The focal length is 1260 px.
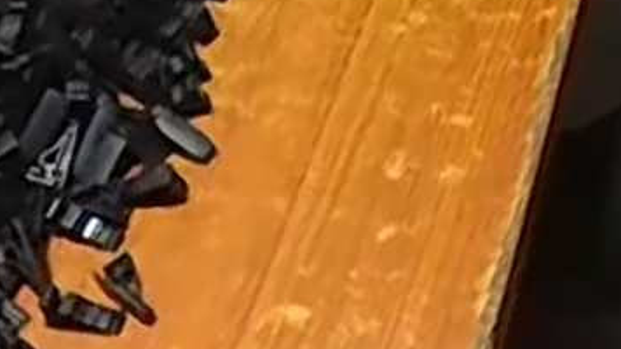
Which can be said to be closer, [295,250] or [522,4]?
[295,250]

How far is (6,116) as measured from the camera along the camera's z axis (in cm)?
51.3

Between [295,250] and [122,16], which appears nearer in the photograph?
[295,250]

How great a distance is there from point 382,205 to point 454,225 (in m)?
0.030

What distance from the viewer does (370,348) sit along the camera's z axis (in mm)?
452

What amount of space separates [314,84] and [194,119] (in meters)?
0.052

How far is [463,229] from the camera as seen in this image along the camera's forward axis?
1.561ft

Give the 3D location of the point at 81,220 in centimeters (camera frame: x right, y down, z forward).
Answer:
(-8.9, 1.8, 50.4)

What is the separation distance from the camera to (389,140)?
506 millimetres

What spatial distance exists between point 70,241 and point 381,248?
12.3cm

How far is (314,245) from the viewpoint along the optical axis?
48.4 centimetres

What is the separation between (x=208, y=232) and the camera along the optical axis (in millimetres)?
497

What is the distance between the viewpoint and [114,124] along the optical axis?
20.49 inches

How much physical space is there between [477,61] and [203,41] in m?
0.122

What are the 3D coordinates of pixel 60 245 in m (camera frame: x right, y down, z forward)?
(-0.097, 0.027, 0.502)

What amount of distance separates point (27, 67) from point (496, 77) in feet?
0.625

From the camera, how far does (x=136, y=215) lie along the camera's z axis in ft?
1.659

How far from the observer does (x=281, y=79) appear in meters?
0.538

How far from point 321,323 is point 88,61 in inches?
6.29

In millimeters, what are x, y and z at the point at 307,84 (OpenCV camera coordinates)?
(-1, -38, 533)
